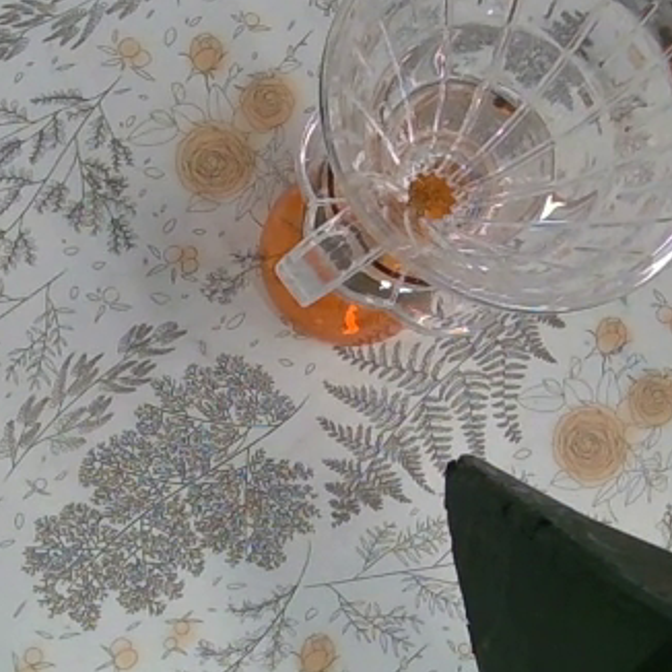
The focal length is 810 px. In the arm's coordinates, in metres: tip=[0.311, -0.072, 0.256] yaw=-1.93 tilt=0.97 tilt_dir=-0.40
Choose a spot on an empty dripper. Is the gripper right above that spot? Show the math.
Empty dripper: pixel (497, 116)
Spot straight below the gripper: (185, 460)
Error right in the picture ≈ 0.094 m
Error up in the picture ≈ 0.110 m
Picture right, in the arm's axes = (cos(yaw), sin(yaw)) = (cos(-1.93), sin(-1.93)) = (-0.352, -0.936)
Picture up, in the arm's axes = (-sin(yaw), cos(yaw)) = (0.936, -0.352)
Move = error right × picture right + error up × picture up = 0.094 × (-0.352, -0.936) + 0.110 × (0.936, -0.352) = (0.070, -0.127) m
Target = tip + move = (0.311, -0.072) + (0.070, -0.127) = (0.381, -0.199) m
Length of the move = √(0.070² + (-0.127)²) = 0.145 m
Lined up (within 0.02 m)? 0.145 ≥ 0.02, so no
